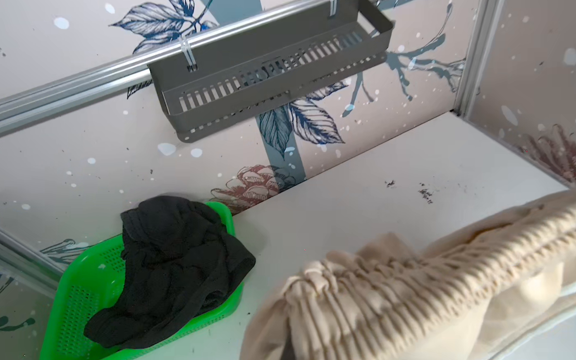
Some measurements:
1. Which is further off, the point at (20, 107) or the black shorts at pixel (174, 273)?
black shorts at pixel (174, 273)
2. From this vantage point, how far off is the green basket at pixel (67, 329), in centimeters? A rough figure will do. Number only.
58
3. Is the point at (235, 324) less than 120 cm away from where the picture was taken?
Yep
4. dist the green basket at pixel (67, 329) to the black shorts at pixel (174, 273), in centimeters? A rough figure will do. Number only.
21
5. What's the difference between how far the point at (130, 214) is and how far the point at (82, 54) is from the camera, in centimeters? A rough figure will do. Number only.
13
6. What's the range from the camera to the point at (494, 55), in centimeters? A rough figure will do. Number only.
73
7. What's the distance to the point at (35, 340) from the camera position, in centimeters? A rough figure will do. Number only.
59
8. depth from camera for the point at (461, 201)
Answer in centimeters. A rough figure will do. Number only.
65
